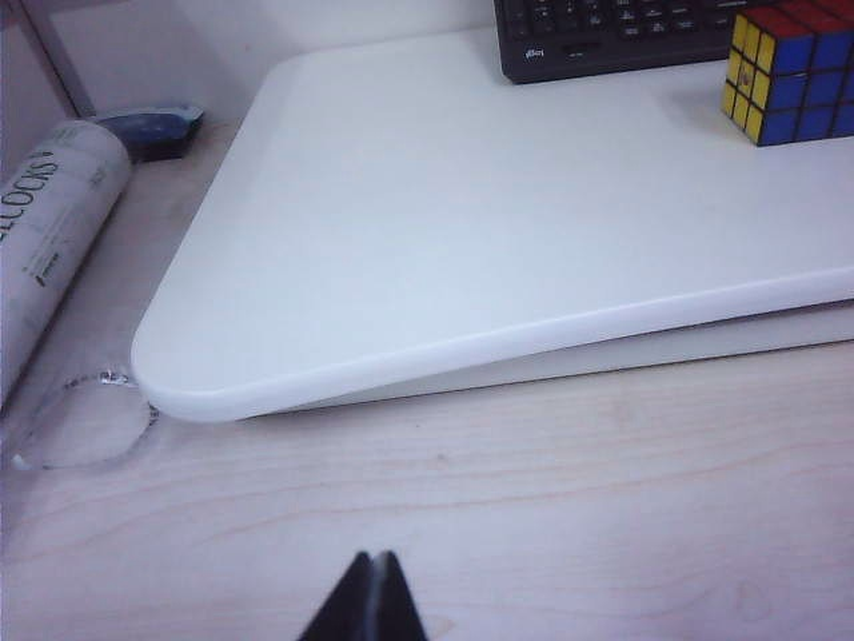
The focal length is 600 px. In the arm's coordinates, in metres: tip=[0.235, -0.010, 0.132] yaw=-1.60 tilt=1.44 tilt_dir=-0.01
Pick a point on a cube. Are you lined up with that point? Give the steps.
Cube: at (790, 70)
Going straight down, the gripper lands: below the image
Error right in the image ≈ 0.186 m
Error up in the image ≈ 0.280 m
Image right, in the arm's axes = (cos(yaw), sin(yaw)) = (cos(-1.60), sin(-1.60)) = (-0.029, -1.000)
Image up, in the arm's axes = (-sin(yaw), cos(yaw)) = (1.000, -0.029)
Move = error right × image right + error up × image up = 0.186 × (-0.029, -1.000) + 0.280 × (1.000, -0.029) = (0.275, -0.194) m
New position = tip + move = (0.235, -0.010) + (0.275, -0.194) = (0.510, -0.204) m
Length of the move = √(0.275² + (-0.194)²) = 0.337 m
Lined up (within 0.02 m)? 0.337 ≥ 0.02, so no
